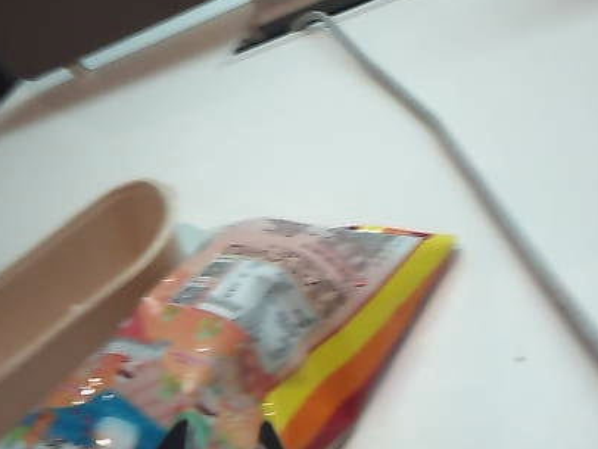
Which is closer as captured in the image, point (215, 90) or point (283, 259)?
point (283, 259)

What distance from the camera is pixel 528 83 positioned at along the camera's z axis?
36.8cm

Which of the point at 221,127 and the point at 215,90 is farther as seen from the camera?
the point at 215,90

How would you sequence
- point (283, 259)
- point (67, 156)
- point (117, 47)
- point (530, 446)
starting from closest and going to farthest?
point (530, 446), point (283, 259), point (67, 156), point (117, 47)

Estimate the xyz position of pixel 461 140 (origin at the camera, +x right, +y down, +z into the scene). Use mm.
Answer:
(87, -45, 359)

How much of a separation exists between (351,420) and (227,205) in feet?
0.681

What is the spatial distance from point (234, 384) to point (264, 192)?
207mm

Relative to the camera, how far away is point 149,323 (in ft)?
0.807

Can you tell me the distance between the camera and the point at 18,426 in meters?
0.257

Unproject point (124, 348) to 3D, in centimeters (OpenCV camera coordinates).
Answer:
(-6.3, 4.4, 24.4)

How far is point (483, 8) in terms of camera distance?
459 mm

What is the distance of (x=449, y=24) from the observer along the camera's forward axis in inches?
18.36

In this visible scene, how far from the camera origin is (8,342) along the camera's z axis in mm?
425

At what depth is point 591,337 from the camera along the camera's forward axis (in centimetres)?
24.1

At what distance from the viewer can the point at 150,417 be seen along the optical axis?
0.717ft

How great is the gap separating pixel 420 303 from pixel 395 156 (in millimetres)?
116

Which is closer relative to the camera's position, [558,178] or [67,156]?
[558,178]

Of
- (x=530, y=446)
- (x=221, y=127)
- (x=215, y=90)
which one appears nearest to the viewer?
(x=530, y=446)

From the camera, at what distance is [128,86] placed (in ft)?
2.465

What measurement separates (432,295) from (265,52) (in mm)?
379

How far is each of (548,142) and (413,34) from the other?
0.190m

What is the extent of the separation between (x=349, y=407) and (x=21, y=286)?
25.0 cm

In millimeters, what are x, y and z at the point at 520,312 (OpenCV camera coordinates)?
(85, 34, 264)
